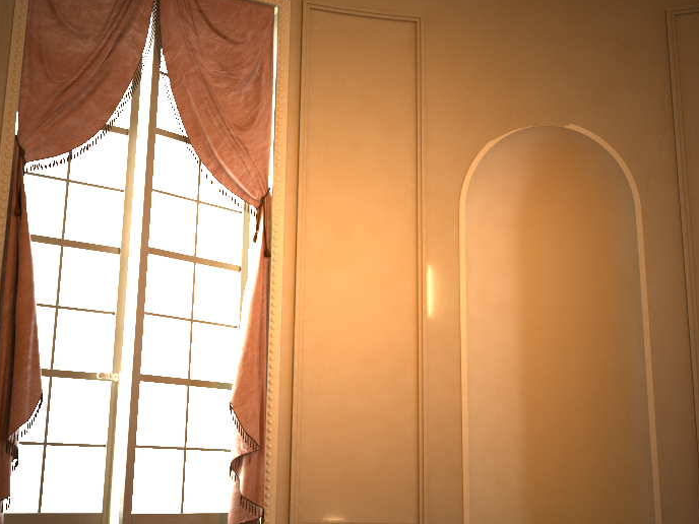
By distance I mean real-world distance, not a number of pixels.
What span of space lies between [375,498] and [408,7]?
8.85 ft

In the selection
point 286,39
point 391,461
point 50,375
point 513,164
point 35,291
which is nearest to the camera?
point 35,291

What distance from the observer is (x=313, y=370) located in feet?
14.8

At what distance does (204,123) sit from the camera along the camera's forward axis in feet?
14.8

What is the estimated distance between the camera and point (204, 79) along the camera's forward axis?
15.2ft

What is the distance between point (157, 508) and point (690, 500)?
2572 millimetres

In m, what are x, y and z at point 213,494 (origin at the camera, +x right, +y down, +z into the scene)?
(-0.67, 1.14, 4.40)

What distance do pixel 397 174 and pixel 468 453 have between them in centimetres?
152

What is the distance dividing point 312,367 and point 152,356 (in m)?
0.79

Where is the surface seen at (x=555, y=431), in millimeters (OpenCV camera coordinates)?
(1144, 942, 5037)

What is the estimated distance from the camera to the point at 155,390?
428cm

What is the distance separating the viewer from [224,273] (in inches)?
184

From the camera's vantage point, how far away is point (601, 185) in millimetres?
5118

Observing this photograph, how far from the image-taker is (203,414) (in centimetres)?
444

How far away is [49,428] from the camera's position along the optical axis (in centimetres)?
405

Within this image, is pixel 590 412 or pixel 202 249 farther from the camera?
pixel 590 412

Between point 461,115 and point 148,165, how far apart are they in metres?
1.74

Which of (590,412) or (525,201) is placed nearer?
(590,412)

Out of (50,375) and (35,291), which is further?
(50,375)

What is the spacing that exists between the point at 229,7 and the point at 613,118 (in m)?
2.16

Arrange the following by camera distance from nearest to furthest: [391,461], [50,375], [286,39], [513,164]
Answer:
[50,375]
[391,461]
[286,39]
[513,164]

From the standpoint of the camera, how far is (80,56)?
13.8 ft

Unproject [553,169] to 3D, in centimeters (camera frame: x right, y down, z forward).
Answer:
(118, -54, 525)
